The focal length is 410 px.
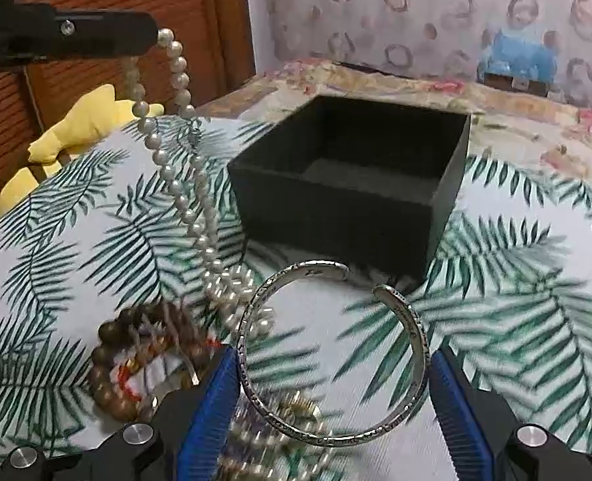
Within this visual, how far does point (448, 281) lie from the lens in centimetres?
22.6

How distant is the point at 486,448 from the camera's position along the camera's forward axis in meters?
0.068

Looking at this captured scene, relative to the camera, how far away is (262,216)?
25.9 cm

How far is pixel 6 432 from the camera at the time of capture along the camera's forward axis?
6.90 inches

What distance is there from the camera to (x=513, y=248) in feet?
0.786

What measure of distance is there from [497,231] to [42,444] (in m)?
0.311

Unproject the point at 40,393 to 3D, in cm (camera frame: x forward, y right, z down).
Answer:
(19.6, -15.4, 8.8)

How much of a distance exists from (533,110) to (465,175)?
1.052m

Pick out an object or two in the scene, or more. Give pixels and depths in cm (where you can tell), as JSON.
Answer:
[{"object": "black box", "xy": [351, 178]}, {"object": "leaf-print cloth", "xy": [570, 311], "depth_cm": 19.3}, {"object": "silver bangle", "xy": [337, 357]}]

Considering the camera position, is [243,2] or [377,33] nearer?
[377,33]

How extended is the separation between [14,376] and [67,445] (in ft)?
0.239

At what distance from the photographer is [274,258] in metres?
0.262

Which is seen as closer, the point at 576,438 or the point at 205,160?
the point at 576,438

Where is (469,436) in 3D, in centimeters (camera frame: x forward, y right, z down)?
(7.4, 3.6, 4.2)

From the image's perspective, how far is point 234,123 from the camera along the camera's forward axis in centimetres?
44.2

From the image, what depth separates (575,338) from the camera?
7.05 inches

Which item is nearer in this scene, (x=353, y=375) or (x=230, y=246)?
(x=353, y=375)
